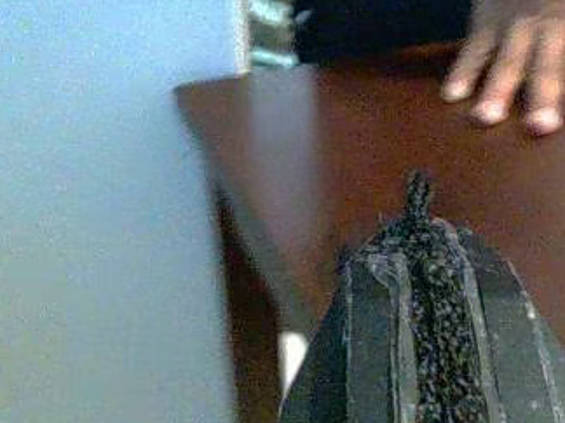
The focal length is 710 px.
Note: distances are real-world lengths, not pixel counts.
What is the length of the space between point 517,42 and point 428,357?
36.2 cm

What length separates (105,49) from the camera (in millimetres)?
468

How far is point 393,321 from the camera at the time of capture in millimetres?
81

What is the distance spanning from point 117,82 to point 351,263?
1.363 ft

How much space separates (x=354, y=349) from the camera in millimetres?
79

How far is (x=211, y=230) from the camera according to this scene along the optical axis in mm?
538

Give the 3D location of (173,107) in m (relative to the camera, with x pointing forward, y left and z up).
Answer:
(0.487, 0.073, 0.071)

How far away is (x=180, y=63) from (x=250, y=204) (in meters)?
0.190

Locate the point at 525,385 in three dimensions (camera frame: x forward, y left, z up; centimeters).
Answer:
(7.4, -2.5, -1.8)

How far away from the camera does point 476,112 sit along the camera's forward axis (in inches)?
14.74

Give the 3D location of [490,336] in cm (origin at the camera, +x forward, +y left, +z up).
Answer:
(7.9, -2.3, -1.4)

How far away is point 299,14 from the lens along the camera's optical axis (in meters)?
0.576

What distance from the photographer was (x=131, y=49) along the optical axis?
0.468m

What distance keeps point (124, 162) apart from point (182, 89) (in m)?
0.086

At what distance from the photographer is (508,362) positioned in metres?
0.076

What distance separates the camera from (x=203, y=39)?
1.527 feet
